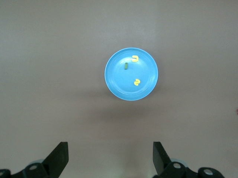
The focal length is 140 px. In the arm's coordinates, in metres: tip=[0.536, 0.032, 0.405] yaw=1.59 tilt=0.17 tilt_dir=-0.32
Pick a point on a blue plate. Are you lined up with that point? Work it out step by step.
Blue plate: at (117, 83)
Going straight down, the gripper lands at: (123, 80)
Error right in the picture ≈ -0.023 m
Error up in the picture ≈ -0.010 m
Picture right, in the arm's axes = (cos(yaw), sin(yaw)) = (cos(1.59), sin(1.59)) = (-0.019, 1.000)
Picture up, in the arm's axes = (-sin(yaw), cos(yaw)) = (-1.000, -0.019)
Move = error right × picture right + error up × picture up = -0.023 × (-0.019, 1.000) + (-0.010) × (-1.000, -0.019) = (0.010, -0.023) m
Target = tip + move = (0.536, 0.032) + (0.010, -0.023) = (0.546, 0.009) m
Distance to move = √(0.010² + (-0.023)²) = 0.025 m
Lined up (within 0.02 m)? 0.025 ≥ 0.02, so no
